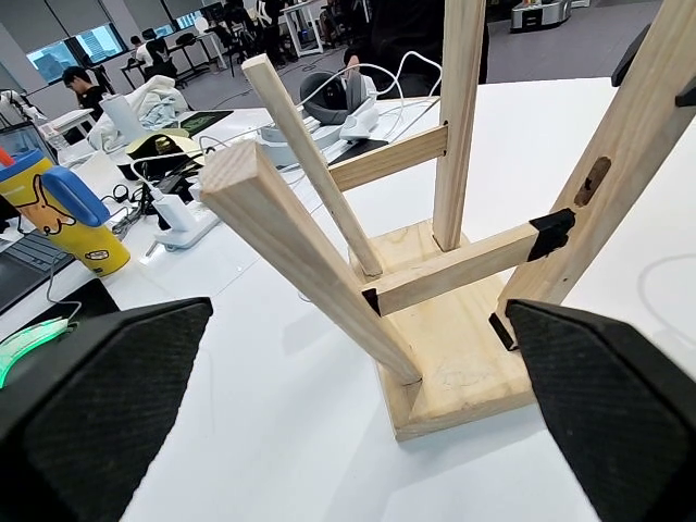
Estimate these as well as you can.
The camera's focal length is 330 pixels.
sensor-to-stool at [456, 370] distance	21.5 centimetres
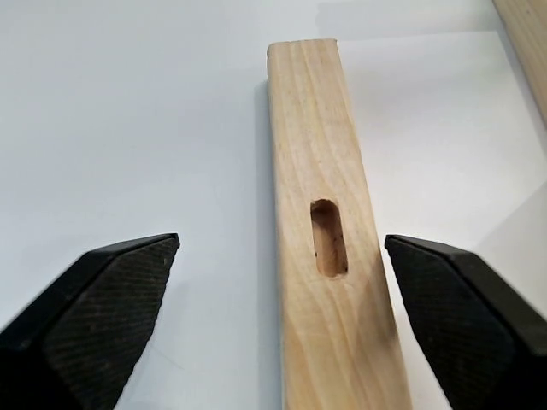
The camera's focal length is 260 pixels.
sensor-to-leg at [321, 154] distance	10.4 centimetres
